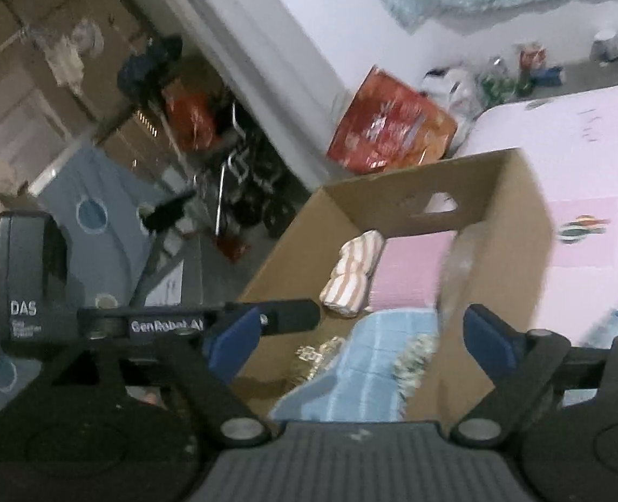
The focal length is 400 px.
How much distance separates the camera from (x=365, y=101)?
151.8cm

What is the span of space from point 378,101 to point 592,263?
131.0 cm

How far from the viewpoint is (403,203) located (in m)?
0.485

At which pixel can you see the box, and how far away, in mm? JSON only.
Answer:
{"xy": [409, 265], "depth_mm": 486}

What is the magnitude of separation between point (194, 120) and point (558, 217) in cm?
230.5

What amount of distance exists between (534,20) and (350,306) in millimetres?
1615

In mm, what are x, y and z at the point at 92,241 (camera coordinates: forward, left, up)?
(2375, 1425, 42)

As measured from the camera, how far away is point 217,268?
154.3 cm

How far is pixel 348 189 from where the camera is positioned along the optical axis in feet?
1.754

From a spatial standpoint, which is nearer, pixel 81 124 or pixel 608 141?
pixel 608 141

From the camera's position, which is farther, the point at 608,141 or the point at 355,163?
the point at 355,163

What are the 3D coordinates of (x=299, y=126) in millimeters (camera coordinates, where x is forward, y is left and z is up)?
(1773, 49, 561)

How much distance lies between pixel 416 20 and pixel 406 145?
0.795 meters

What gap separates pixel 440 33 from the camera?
67.20 inches

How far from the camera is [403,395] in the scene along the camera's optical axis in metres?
0.355

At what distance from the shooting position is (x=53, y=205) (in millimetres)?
2240

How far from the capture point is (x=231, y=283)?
153.5cm

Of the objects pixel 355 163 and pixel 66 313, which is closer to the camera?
pixel 66 313
